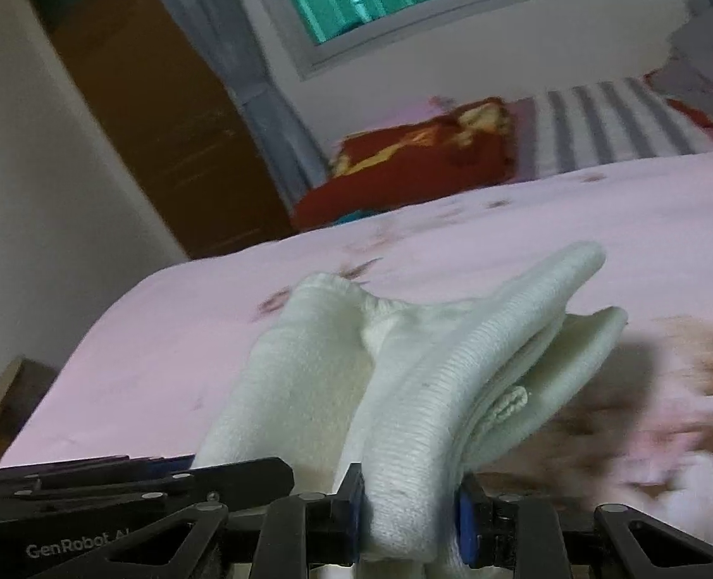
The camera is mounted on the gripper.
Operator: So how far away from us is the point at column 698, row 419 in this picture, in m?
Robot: 0.19 m
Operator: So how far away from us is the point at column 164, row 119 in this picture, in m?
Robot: 2.11 m
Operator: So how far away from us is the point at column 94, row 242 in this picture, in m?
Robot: 2.26 m
